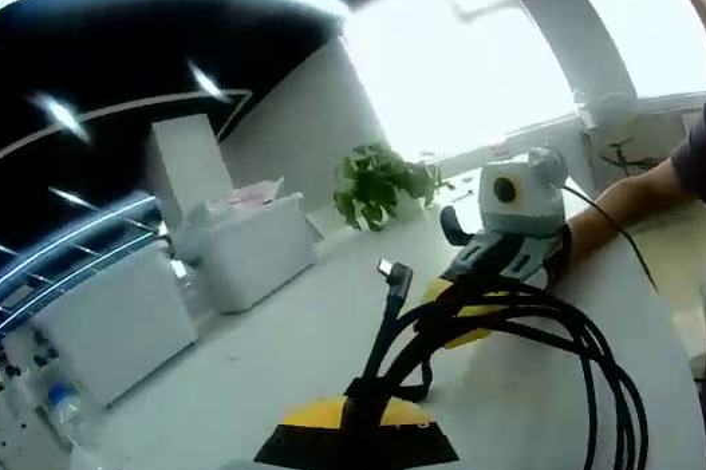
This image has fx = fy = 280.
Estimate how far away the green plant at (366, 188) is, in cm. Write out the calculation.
Real span: about 34.4 cm
Opposite edges: (335, 204), (417, 163)
Apparent span = sqrt((417 - 335)^2 + (204 - 163)^2) = 92 px
Distance from the camera = focal length * real span / apparent span = 280 * 34.4 / 92 = 104.7 cm
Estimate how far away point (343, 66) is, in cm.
241.9
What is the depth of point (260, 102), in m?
3.130
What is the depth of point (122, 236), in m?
3.500
